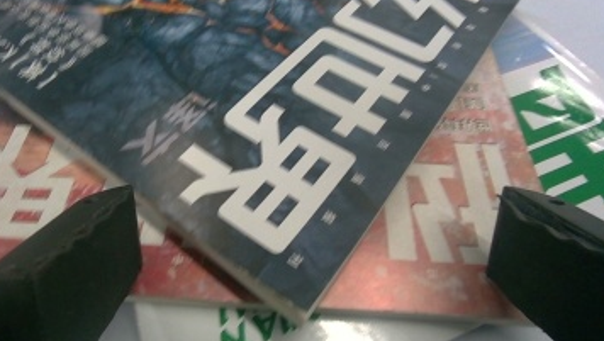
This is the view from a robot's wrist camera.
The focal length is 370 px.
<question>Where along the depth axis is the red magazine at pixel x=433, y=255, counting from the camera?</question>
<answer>0.099 metres.</answer>
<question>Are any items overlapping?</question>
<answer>Yes, a dark magazine lies on top of a reddish one.</answer>
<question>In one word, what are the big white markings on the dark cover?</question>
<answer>Characters</answer>
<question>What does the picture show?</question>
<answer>A close-up of overlapping magazines with large East Asian characters on their covers, seen between two dark gripper fingers.</answer>
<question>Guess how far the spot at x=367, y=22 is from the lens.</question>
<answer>0.139 metres.</answer>
